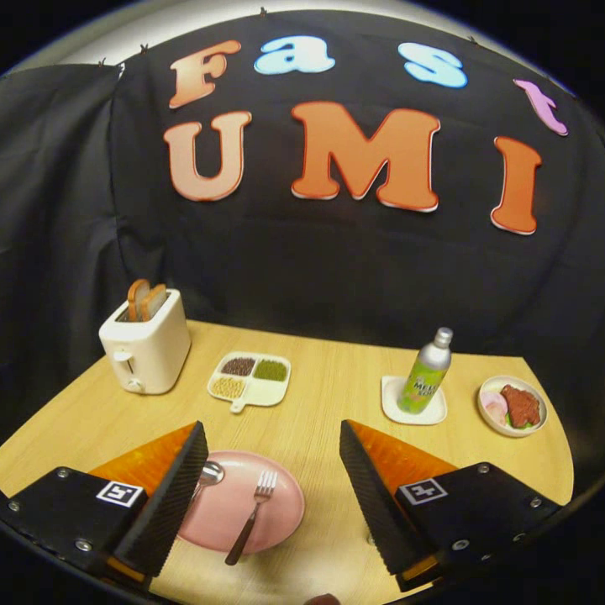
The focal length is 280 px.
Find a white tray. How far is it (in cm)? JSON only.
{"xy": [262, 391], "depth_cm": 52.7}
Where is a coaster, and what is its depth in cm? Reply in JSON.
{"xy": [434, 414], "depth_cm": 43.6}
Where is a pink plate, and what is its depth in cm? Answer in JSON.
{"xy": [224, 502], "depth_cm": 29.6}
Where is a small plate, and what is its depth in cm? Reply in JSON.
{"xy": [493, 385], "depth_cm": 45.9}
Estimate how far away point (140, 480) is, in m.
0.079
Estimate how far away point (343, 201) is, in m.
0.597
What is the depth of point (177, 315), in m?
0.577
